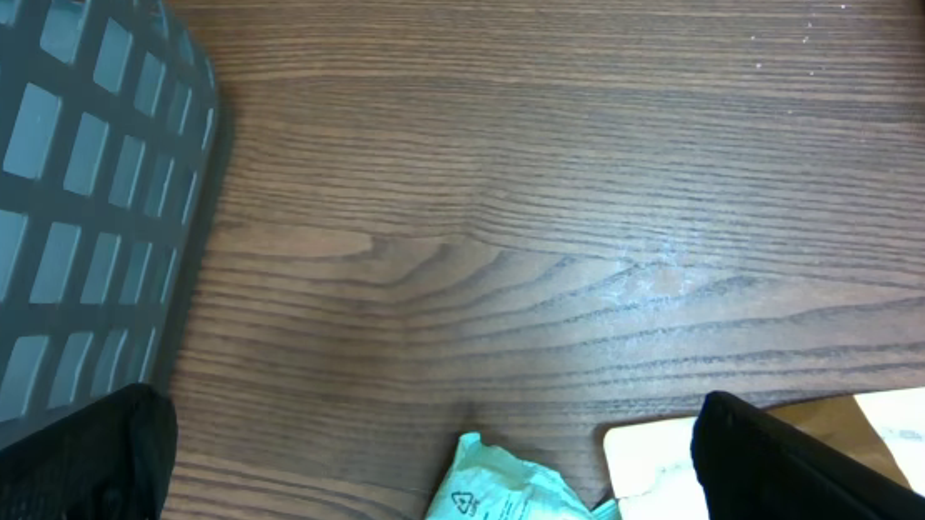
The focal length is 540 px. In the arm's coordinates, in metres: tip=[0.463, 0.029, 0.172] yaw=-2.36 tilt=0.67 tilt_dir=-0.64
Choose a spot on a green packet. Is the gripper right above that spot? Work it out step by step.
Green packet: at (500, 489)
Going straight down, the gripper lands at: (469, 364)
Gap right in the picture ≈ 0.014 m
Gap up in the picture ≈ -0.051 m
Picture right, in the arm's axes = (cos(yaw), sin(yaw)) = (cos(-2.36), sin(-2.36)) = (-0.710, -0.704)
Picture up, in the arm's axes = (-sin(yaw), cos(yaw)) = (0.704, -0.710)
Move = gap right × picture right + gap up × picture up = 0.014 × (-0.710, -0.704) + (-0.051) × (0.704, -0.710) = (-0.046, 0.026) m
New position = tip + move = (0.463, 0.029) + (-0.046, 0.026) = (0.417, 0.055) m
Length of the move = √((-0.046)² + 0.026²) = 0.053 m
Lined up (within 0.02 m)? 0.053 ≥ 0.02, so no
